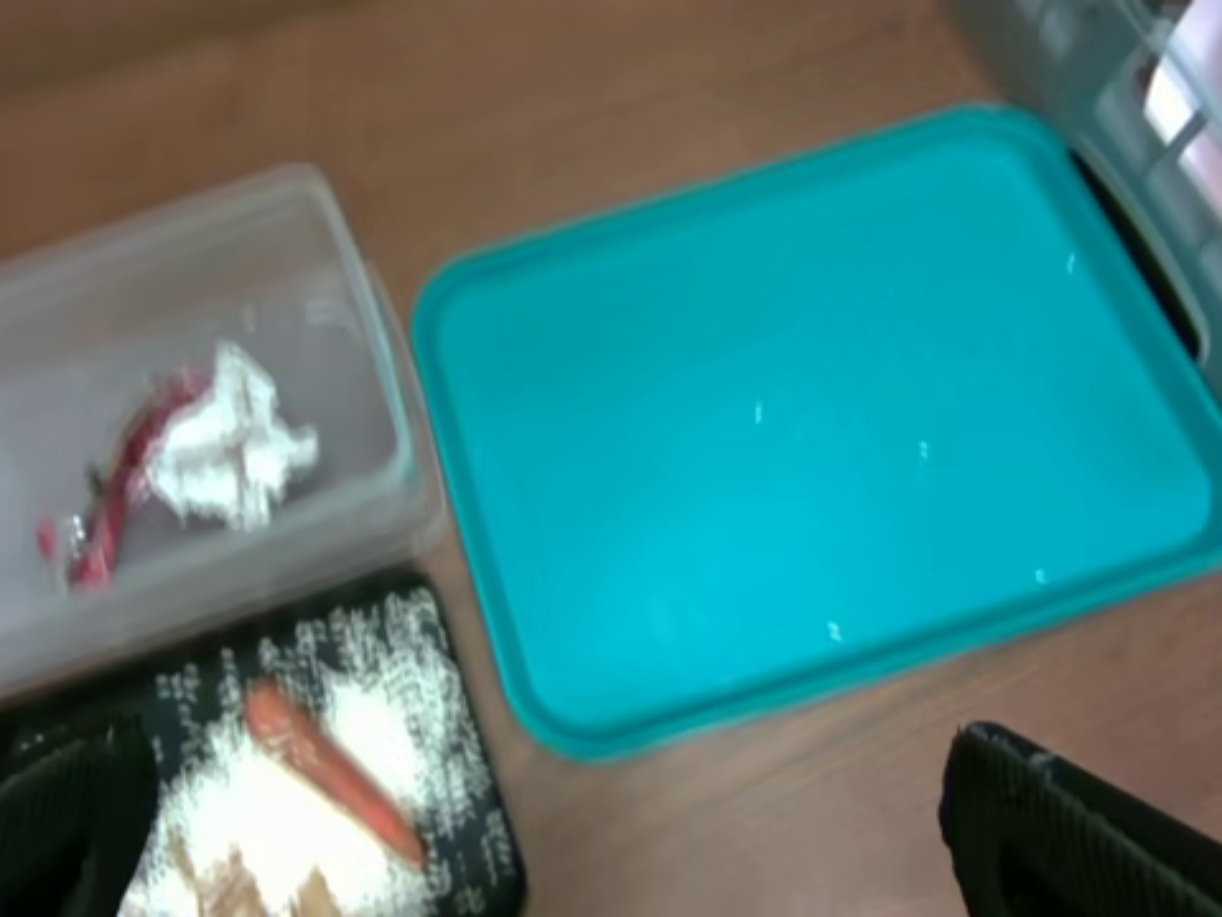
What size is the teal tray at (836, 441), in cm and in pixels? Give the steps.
Real size ≈ 41.0 cm
Edges: (462, 529), (1165, 321)
Size in the image = √((1165 - 462)² + (529 - 321)²) = 733 px
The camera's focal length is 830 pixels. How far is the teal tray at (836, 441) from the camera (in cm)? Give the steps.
Depth = focal length · real size / size in the image = 830 · 41.0 / 733 = 46.4 cm
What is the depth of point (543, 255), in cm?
51.1
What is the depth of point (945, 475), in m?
0.45
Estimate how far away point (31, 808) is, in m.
0.07
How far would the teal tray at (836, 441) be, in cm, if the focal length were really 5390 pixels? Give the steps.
Depth = focal length · real size / size in the image = 5390 · 41.0 / 733 = 301.5 cm
